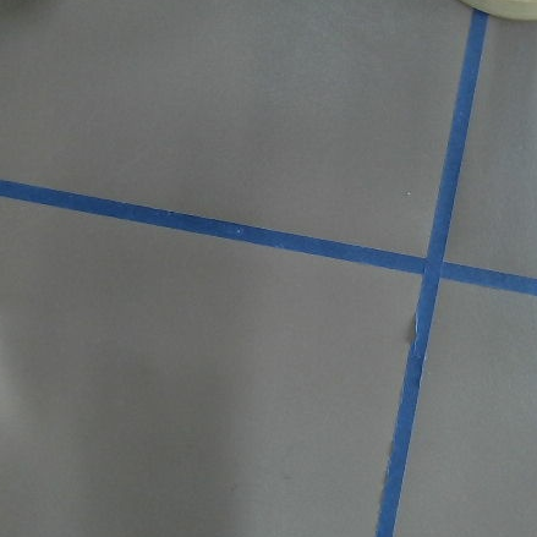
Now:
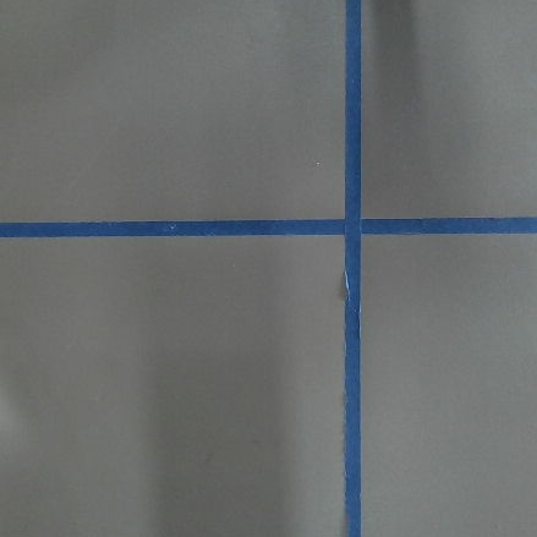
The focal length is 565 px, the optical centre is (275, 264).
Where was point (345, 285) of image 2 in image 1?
[414, 329]
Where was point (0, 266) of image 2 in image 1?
[33, 235]
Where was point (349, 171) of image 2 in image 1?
[439, 209]
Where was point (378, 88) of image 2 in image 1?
[486, 127]
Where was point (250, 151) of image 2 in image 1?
[338, 165]
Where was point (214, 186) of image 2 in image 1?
[292, 195]
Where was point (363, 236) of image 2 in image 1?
[442, 280]
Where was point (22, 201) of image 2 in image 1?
[72, 167]
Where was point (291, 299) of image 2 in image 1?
[354, 332]
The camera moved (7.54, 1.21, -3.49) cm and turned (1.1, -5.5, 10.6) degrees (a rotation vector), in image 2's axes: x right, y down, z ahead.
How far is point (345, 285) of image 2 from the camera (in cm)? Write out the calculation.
Match in image 1: (414, 329)
Lens distortion: small
Without the rotation = (414, 329) rotated by (-1.1, 5.5, -10.6) degrees = (484, 309)
Parallax in x = 484 - 345 = 139 px
Pixels from centre = 484 - 275 = 209 px
Depth = (focal length * move right - pixels from centre * move ahead) / parallax = (565 * 7.54 - 209 * (-3.49)) / 139 = (4260.1 - (-729.41)) / 139 = 4989.51 / 139 = 35.9 cm
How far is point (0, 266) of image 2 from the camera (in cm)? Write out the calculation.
Match in image 1: (33, 235)
Lens distortion: small
Without the rotation = (33, 235) rotated by (-1.1, 5.5, -10.6) degrees = (94, 285)
Parallax in x = 94 - 0 = 94 px
Pixels from centre = 94 - 275 = -181 px
Depth = (focal length * move right - pixels from centre * move ahead) / parallax = (565 * 7.54 - (-181) * (-3.49)) / 94 = (4260.1 - 631.69) / 94 = 3628.41 / 94 = 38.6 cm
